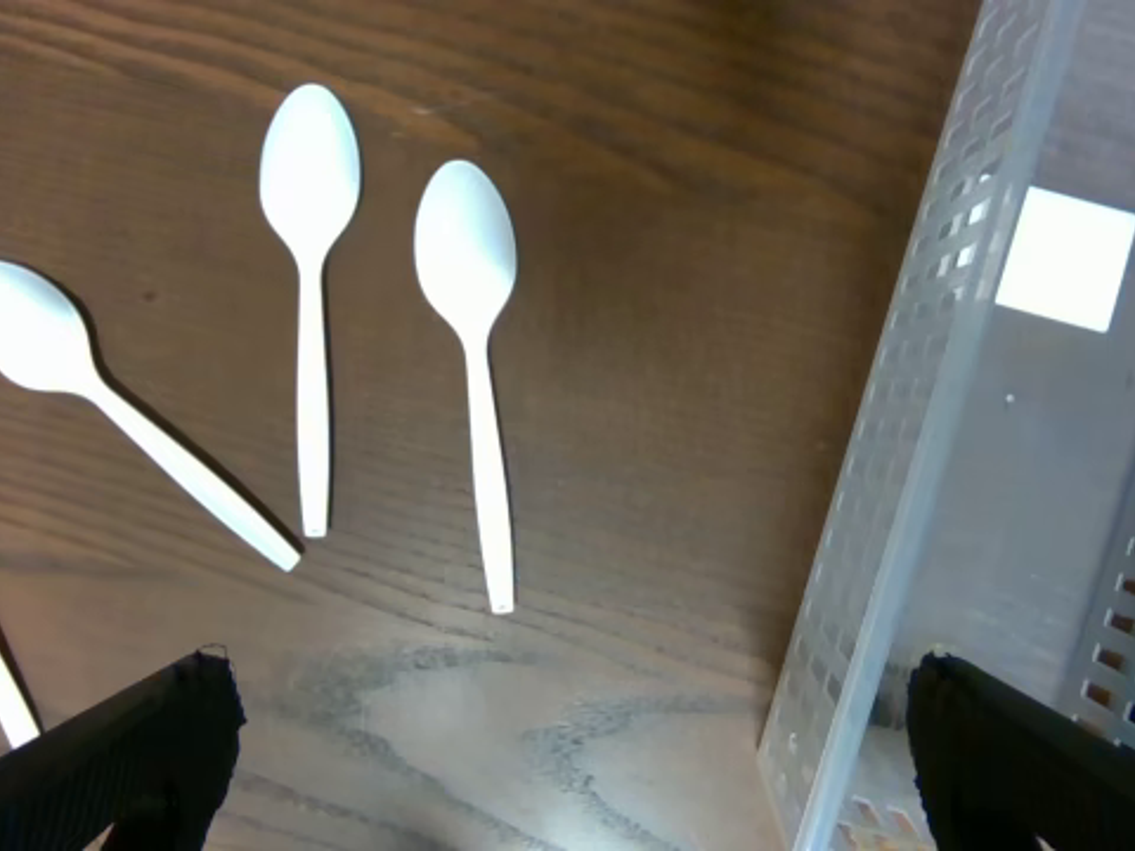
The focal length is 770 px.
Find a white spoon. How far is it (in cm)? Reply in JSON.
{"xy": [308, 169], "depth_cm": 28.2}
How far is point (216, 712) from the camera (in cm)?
9.2
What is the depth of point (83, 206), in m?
0.287
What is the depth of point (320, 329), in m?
0.286
